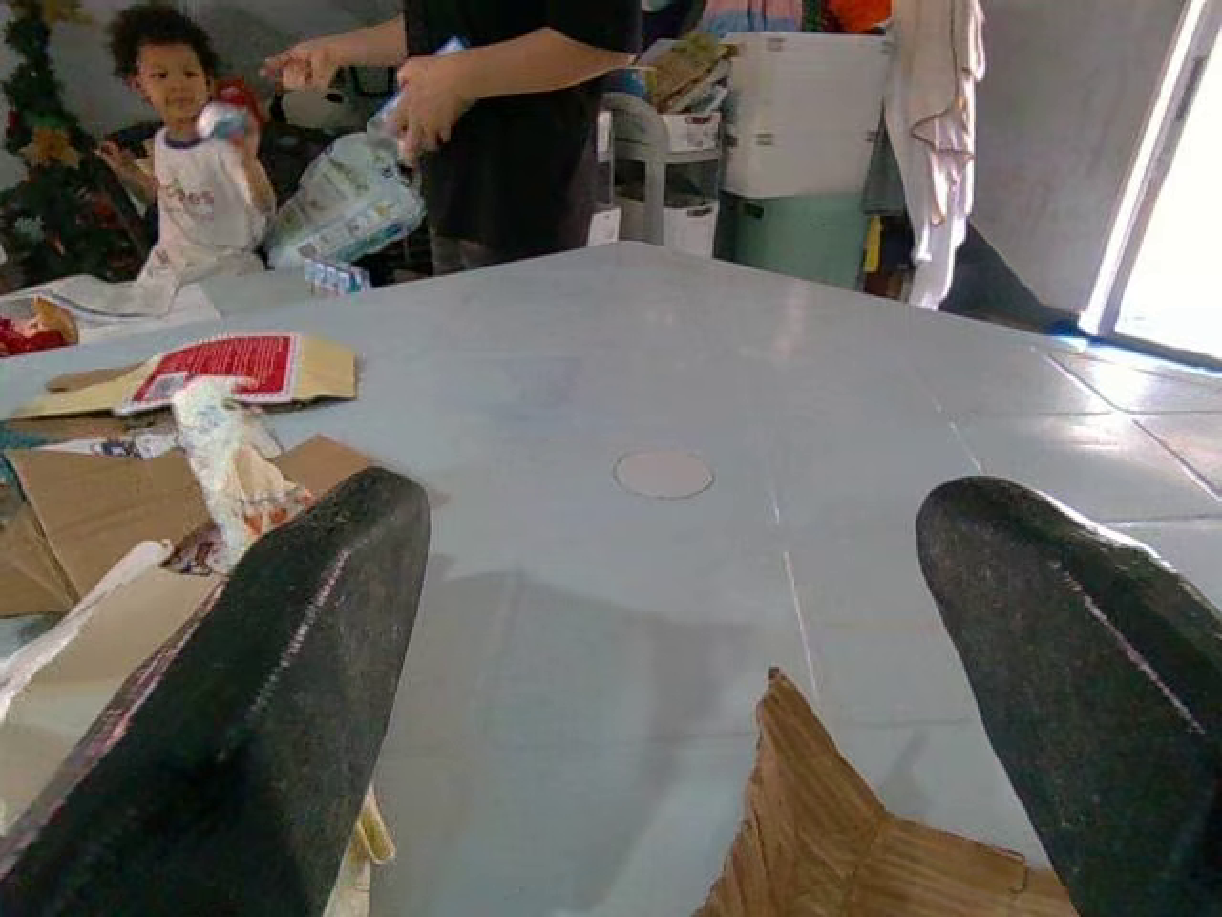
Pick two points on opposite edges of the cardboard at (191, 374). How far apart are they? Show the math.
Real size: about 16.6 cm
Edge pixels: (55, 384), (354, 363)
Size in the image = sqrt((354 - 55)^2 + (384 - 363)^2) = 300 px
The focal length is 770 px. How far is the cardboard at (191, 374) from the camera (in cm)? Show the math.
Distance from the camera = focal length * real size / size in the image = 770 * 16.6 / 300 = 42.6 cm
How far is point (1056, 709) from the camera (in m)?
0.075
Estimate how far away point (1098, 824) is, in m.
0.070
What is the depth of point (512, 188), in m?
1.002
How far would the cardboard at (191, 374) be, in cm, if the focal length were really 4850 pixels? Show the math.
Distance from the camera = focal length * real size / size in the image = 4850 * 16.6 / 300 = 268.4 cm
